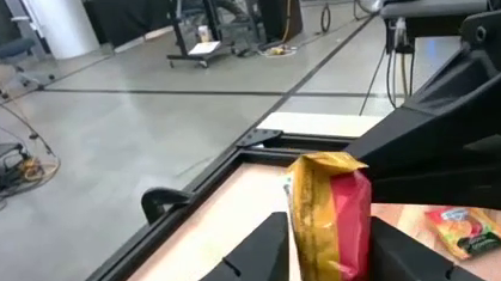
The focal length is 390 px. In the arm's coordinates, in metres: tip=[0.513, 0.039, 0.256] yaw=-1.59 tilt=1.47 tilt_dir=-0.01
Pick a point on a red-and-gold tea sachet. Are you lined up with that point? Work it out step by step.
Red-and-gold tea sachet: pixel (329, 214)
Spot straight below the gripper: (329, 230)
Error right in the image: about 0.000 m
Error up in the image: about -0.014 m (measured parallel to the ground, though from here the point appears above the landing spot)
Image right, in the arm's axes = (cos(yaw), sin(yaw)) = (cos(-1.59), sin(-1.59)) = (-0.019, -1.000)
Image up, in the arm's axes = (-sin(yaw), cos(yaw)) = (1.000, -0.019)
Move = error right * image right + error up * image up = 0.000 * (-0.019, -1.000) + (-0.014) * (1.000, -0.019) = (-0.014, 0.000) m
Target = tip + move = (0.513, 0.039) + (-0.014, 0.000) = (0.499, 0.039) m
Distance to move = sqrt((-0.014)^2 + 0.000^2) = 0.014 m
Lined up (within 0.02 m)? 0.014 < 0.02, so yes
